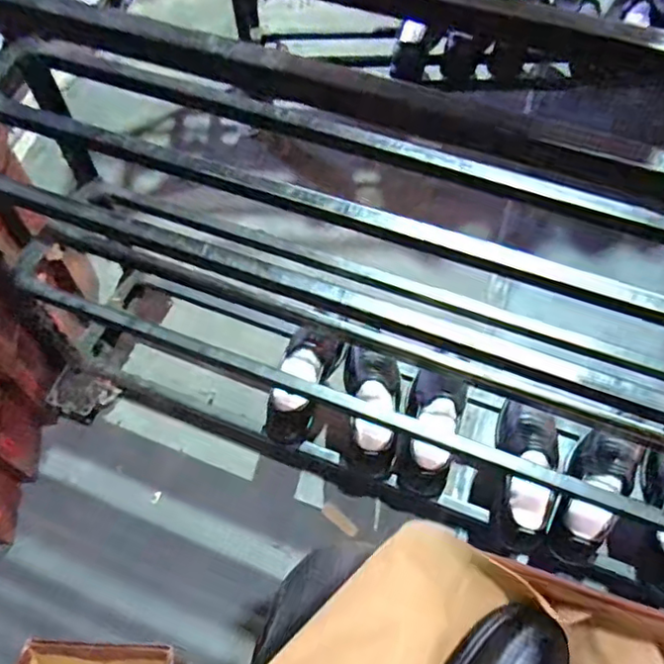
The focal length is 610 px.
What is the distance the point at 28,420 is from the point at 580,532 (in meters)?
0.96

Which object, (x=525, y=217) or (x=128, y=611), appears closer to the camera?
(x=128, y=611)

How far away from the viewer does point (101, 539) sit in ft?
3.58

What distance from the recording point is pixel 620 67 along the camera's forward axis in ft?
5.38

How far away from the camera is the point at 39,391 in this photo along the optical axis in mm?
1089

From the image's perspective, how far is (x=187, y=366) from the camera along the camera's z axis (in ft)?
4.07

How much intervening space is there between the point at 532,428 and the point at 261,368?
43.9 cm

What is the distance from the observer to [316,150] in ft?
5.07

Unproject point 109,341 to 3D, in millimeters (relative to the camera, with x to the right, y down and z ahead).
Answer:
(-422, 33, 1150)

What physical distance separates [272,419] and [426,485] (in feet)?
0.92

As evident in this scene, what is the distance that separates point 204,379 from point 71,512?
35.8 centimetres

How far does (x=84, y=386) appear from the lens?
1133 millimetres

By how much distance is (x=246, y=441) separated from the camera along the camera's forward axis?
1157 mm

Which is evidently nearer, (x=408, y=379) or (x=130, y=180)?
(x=408, y=379)

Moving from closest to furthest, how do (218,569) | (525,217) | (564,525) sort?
(564,525) < (218,569) < (525,217)

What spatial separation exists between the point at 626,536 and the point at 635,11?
1.23 metres

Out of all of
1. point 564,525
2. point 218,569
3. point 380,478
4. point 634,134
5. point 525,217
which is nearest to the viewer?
point 564,525

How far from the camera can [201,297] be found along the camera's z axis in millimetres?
1224

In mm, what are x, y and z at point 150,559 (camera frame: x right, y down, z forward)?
(-344, 439, 1088)

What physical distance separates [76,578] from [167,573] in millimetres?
164

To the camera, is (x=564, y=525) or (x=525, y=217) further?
(x=525, y=217)

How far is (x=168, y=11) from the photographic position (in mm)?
2020

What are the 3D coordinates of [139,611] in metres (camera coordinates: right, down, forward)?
(-0.355, 0.518, 1.039)
